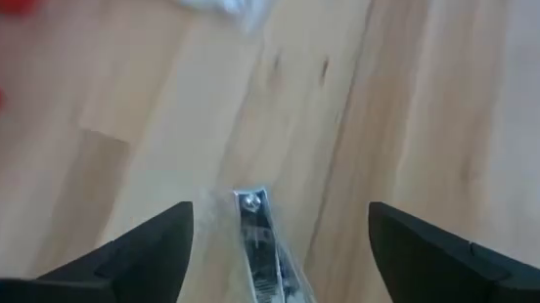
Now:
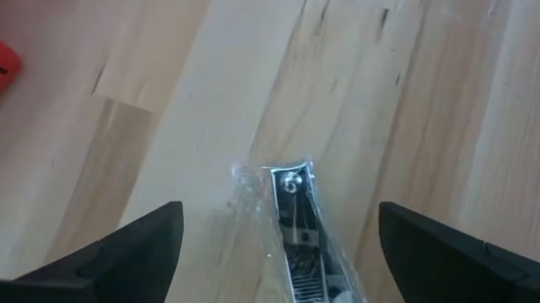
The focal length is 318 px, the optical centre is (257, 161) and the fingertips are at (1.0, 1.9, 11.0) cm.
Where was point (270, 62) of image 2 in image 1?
[232, 101]
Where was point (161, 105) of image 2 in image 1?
[136, 137]
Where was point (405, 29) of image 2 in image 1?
[342, 76]
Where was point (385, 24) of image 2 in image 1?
[326, 72]
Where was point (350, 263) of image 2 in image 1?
[300, 268]
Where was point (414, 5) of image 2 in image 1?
[348, 57]
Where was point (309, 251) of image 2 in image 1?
[267, 259]
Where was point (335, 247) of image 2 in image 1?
[288, 255]
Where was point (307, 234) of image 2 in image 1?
[265, 244]
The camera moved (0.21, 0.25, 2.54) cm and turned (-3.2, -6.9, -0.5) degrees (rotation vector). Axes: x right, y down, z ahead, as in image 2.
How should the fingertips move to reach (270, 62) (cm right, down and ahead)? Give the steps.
Match in image 1: (232, 101)
Lens distortion: small
Corrected for the turn = (232, 101) rotated by (3.2, 6.9, 0.5) degrees = (271, 82)
Shift in y = 82 - 62 = 20 px
Pixels from centre = 82 - 161 = -79 px
Depth = (focal length * move down - pixels from centre * move ahead) / shift = (318 * 0.25 - (-79) * 2.54) / 20 = (79.5 - (-200.66)) / 20 = 280.16 / 20 = 14.0 cm
Right of the camera = (x - centre x) * depth / focal length = (270 - 257) * 14.0 / 318 = 0.6 cm
Down from the camera = (y - centre y) * depth / focal length = (62 - 161) * 14.0 / 318 = -4.4 cm
From the fingertips = (right, down, depth) - fingertips = (0.6, -4.4, 14.0) - (1.0, 1.9, 11.0) = (-0.4, -6.3, 3.0) cm
If I closed now, would that point be between the fingertips? no
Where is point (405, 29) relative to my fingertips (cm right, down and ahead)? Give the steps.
Match in image 1: (342, 76)
Lens distortion: small
Corrected for the turn = (342, 76) rotated by (3.2, 6.9, 0.5) degrees = (387, 54)
Shift in y = 54 - 29 = 25 px
Pixels from centre = 54 - 161 = -107 px
Depth = (focal length * move down - pixels from centre * move ahead) / shift = (318 * 0.25 - (-107) * 2.54) / 25 = (79.5 - (-271.78)) / 25 = 351.28 / 25 = 14.1 cm
Right of the camera = (x - centre x) * depth / focal length = (405 - 257) * 14.1 / 318 = 6.6 cm
Down from the camera = (y - centre y) * depth / focal length = (29 - 161) * 14.1 / 318 = -5.9 cm
From the fingertips = (right, down, depth) - fingertips = (6.6, -5.9, 14.1) - (1.0, 1.9, 11.0) = (5.6, -7.8, 3.1) cm
If I closed now, would that point be between the fingertips? no
